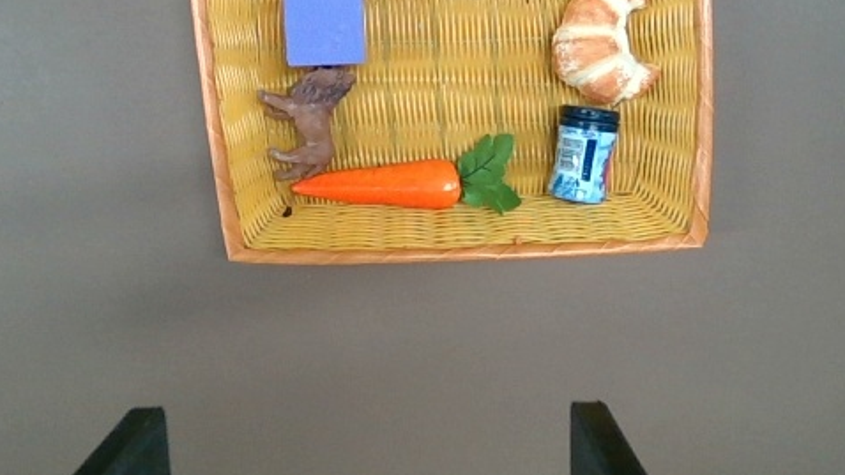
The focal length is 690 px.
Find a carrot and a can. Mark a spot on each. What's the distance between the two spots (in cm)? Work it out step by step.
Carrot: at (426, 184), depth ~ 58.0 cm
Can: at (587, 131), depth ~ 56.3 cm
Difference in the image plane ~ 13.9 cm
Depth difference = 58.0 - 56.3 = 1.7 cm
Straight-line distance = sqrt(difference in the image plane**2 + depth difference**2) = sqrt(13.9**2 + 1.7**2) = 14.0 cm
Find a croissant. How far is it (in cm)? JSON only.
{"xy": [593, 57], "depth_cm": 55.2}
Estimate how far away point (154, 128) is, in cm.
60.0
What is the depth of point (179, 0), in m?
0.58
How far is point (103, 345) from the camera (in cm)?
63.3
